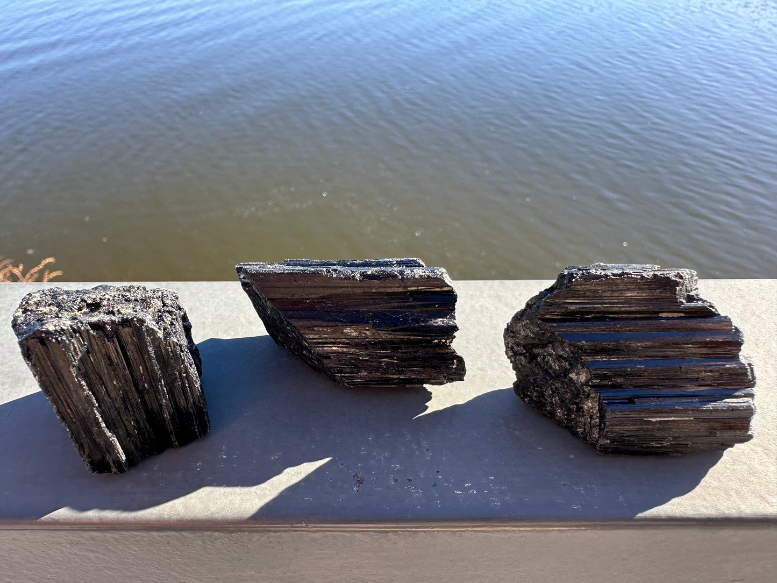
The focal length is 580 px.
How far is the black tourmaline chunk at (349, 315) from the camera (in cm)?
19.1
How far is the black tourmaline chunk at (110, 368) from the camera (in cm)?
17.0
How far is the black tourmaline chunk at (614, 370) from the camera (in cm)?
17.7
